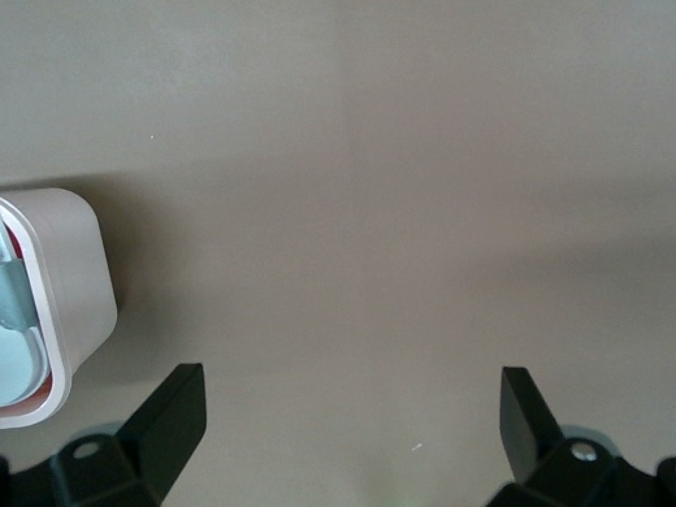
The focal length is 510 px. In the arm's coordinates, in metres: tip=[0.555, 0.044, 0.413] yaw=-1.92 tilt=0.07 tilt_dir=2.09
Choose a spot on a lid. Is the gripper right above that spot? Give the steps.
Lid: at (8, 350)
Going straight down, the gripper lands at: (396, 187)
Error right in the picture ≈ -0.345 m
Error up in the picture ≈ -0.120 m
Picture right, in the arm's axes = (cos(yaw), sin(yaw)) = (cos(-1.92), sin(-1.92)) = (-0.342, -0.940)
Picture up, in the arm's axes = (-sin(yaw), cos(yaw)) = (0.940, -0.342)
Move = error right × picture right + error up × picture up = -0.345 × (-0.342, -0.940) + (-0.120) × (0.940, -0.342) = (0.005, 0.365) m
New position = tip + move = (0.555, 0.044) + (0.005, 0.365) = (0.560, 0.409) m
Distance to move = √(0.005² + 0.365²) = 0.365 m
Lined up (within 0.02 m)? 0.365 ≥ 0.02, so no
